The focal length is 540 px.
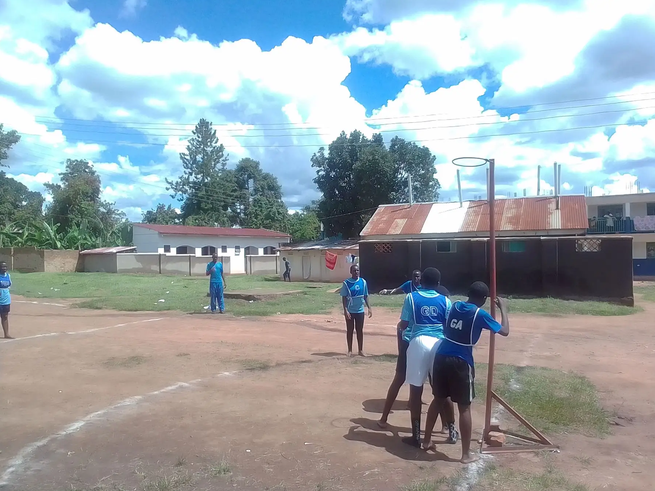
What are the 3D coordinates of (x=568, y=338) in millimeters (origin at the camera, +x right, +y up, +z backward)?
(5727, -2202, -12894)

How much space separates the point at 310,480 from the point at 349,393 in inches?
113

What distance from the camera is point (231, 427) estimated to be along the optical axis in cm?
589

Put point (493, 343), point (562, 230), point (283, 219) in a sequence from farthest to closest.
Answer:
point (283, 219), point (562, 230), point (493, 343)

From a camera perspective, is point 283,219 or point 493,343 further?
point 283,219

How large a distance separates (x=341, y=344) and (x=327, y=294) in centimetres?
1230

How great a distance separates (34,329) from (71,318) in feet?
8.14

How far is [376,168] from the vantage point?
1687 inches

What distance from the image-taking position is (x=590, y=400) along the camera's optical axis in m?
7.06

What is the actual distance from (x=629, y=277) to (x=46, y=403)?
20477 mm

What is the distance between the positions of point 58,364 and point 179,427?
4.51 metres

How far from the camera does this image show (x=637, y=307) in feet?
66.2

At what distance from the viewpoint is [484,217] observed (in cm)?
2667

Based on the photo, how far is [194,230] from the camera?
4849 cm

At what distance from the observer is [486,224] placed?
84.2 ft

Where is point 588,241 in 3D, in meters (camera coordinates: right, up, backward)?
(10.50, 0.17, -21.87)

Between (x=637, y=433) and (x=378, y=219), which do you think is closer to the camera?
(x=637, y=433)

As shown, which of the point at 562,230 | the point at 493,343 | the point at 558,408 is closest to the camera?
the point at 493,343

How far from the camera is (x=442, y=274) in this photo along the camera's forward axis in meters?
25.1

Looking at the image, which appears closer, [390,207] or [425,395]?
[425,395]

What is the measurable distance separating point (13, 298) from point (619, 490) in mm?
24634

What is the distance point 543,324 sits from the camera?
50.5 ft

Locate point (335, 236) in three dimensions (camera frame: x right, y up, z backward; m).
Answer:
(0.75, 0.77, -48.22)
